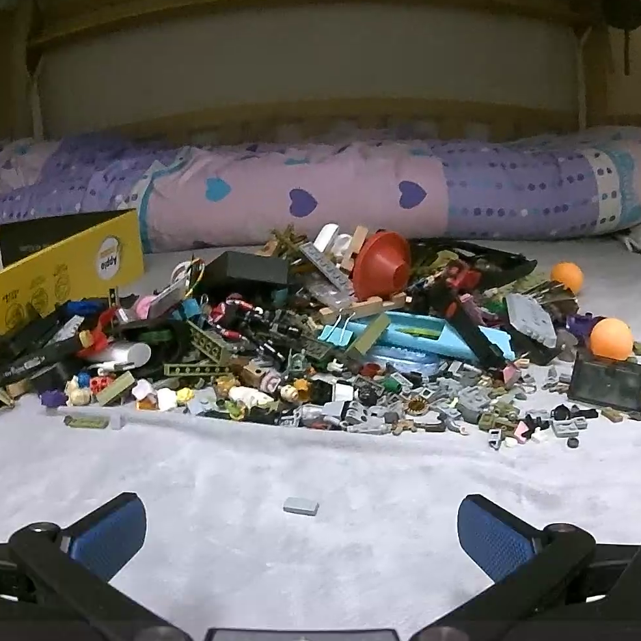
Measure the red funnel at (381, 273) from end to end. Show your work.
Actual size ~ 5.8 cm
Endpoints: (381, 231), (381, 297)
Apparent size = 297 - 231 = 66 px
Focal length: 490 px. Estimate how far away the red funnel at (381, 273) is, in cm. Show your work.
Distance = focal length * actual size / apparent size = 490 * 5.8 / 66 = 43.1 cm
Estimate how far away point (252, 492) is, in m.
0.25
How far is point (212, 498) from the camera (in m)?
0.25
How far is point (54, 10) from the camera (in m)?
1.11
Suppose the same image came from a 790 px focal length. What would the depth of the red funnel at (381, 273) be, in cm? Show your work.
Distance = focal length * actual size / apparent size = 790 * 5.8 / 66 = 69.4 cm
